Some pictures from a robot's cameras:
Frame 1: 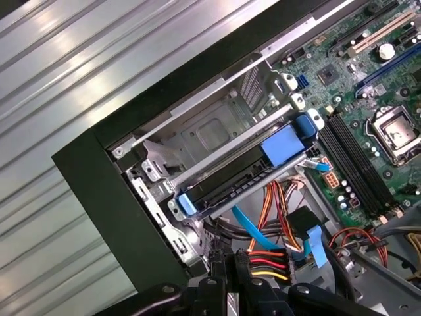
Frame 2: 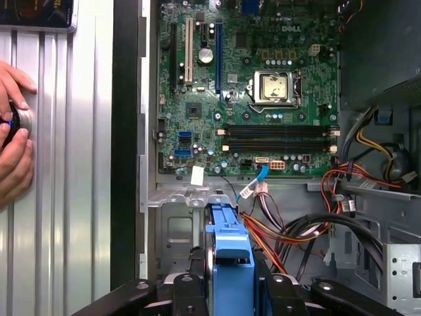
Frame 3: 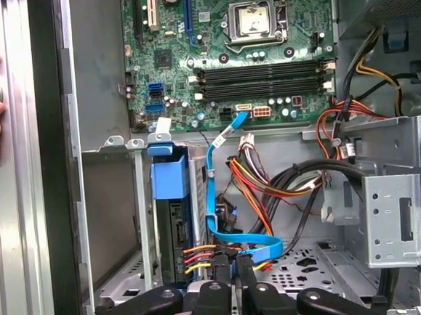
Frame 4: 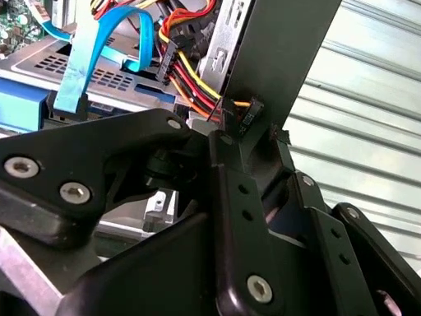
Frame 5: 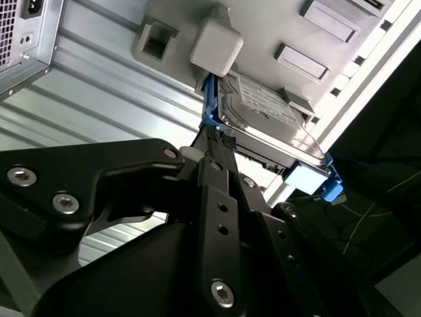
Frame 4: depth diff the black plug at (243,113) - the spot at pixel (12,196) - 9.6 cm.
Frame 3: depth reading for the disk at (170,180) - 21.0 cm.
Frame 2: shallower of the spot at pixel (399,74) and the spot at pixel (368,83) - The spot at pixel (399,74).
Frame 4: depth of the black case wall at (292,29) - 14.5 cm.
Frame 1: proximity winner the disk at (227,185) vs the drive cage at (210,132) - The disk.
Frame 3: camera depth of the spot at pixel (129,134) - 36.4 cm.
